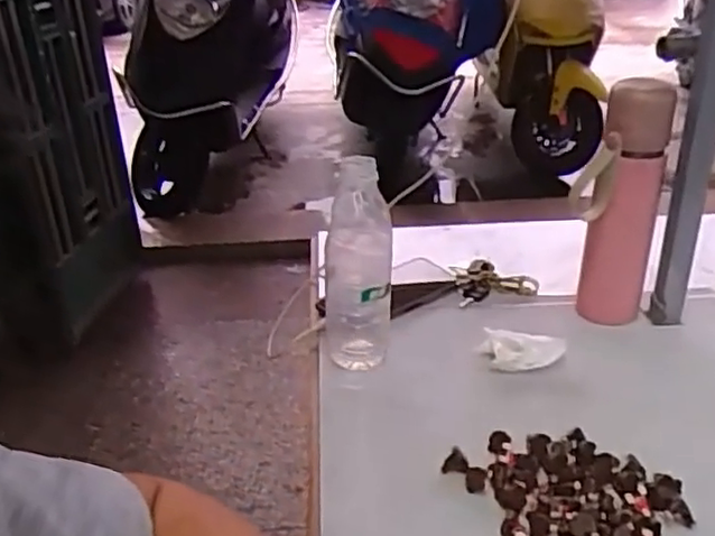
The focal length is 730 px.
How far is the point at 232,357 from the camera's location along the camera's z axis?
2.00 m

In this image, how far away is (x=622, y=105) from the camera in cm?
70.2

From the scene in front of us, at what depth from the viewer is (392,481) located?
642mm

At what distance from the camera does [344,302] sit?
0.74 meters

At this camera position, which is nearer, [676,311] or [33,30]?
[676,311]

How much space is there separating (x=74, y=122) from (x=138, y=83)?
739 mm

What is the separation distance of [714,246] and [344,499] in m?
0.59

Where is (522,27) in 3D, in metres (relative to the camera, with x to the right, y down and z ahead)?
(0.627, -0.912, 2.781)

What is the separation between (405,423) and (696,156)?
1.246ft

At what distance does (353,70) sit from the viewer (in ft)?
8.74

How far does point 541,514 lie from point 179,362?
1.58 meters

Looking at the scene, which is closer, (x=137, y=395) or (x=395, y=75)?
(x=137, y=395)

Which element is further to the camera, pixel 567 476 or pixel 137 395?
pixel 137 395

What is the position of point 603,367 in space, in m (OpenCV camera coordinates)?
(0.246, 0.099, 0.732)

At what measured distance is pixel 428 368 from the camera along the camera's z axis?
0.76 metres

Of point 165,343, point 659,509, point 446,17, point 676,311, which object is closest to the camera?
point 659,509

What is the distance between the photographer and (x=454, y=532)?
0.58 metres

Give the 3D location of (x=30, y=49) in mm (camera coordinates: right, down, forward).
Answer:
(-764, -510, 1714)

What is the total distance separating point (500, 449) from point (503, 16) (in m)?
2.45

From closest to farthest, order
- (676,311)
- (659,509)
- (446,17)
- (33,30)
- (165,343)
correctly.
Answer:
1. (659,509)
2. (676,311)
3. (33,30)
4. (165,343)
5. (446,17)

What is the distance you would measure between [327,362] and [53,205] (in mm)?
1337

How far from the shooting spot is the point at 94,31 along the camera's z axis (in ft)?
6.55

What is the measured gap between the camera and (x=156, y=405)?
72.43 inches
